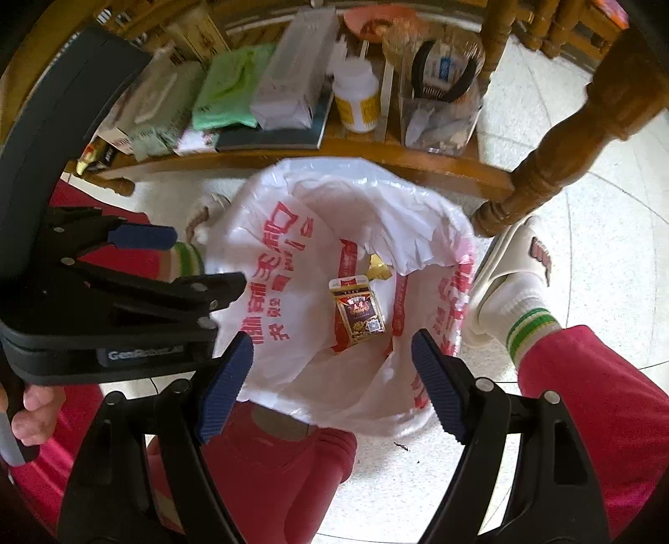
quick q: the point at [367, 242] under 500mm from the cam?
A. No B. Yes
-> B
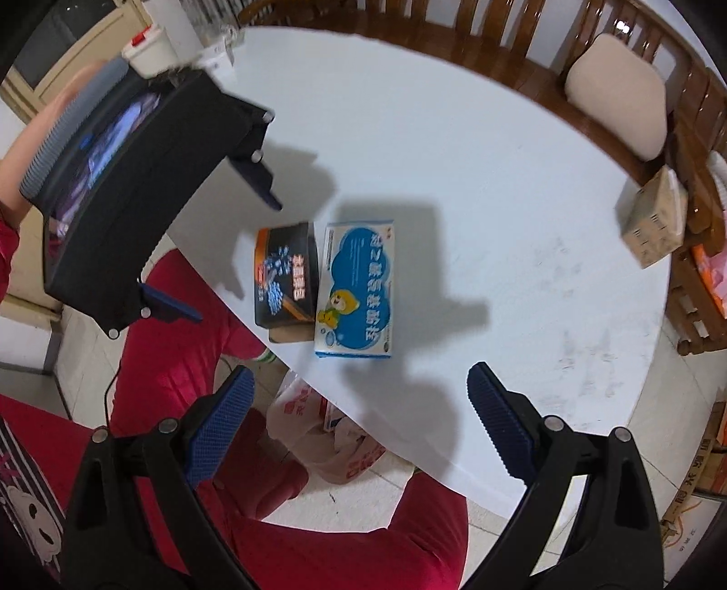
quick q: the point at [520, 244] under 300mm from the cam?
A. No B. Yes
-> B
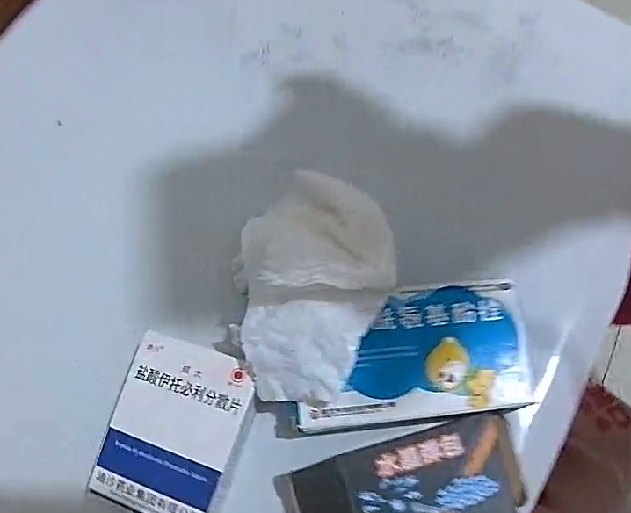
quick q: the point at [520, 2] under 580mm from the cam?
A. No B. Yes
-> B
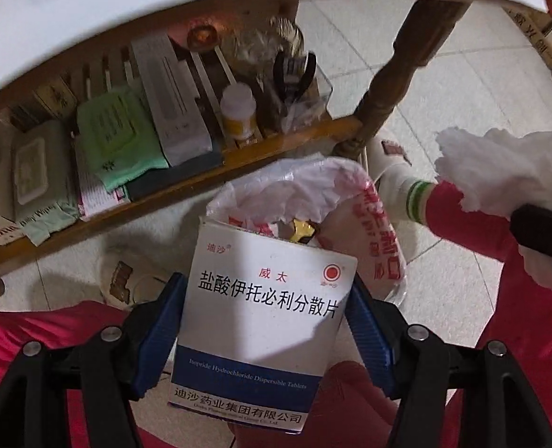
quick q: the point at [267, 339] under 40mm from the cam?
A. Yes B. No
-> B
